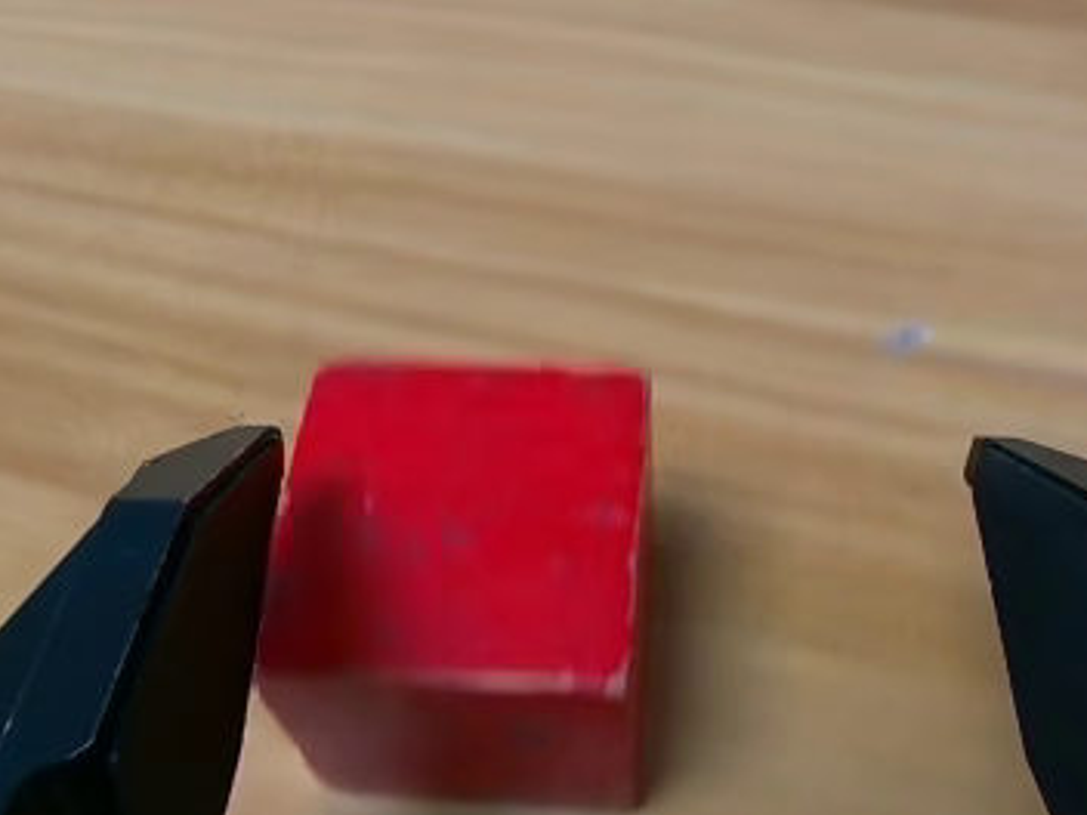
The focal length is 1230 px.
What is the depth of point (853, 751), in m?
0.142
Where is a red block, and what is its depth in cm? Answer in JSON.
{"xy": [455, 585], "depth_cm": 12.1}
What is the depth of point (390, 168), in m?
0.213
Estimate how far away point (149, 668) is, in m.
0.088
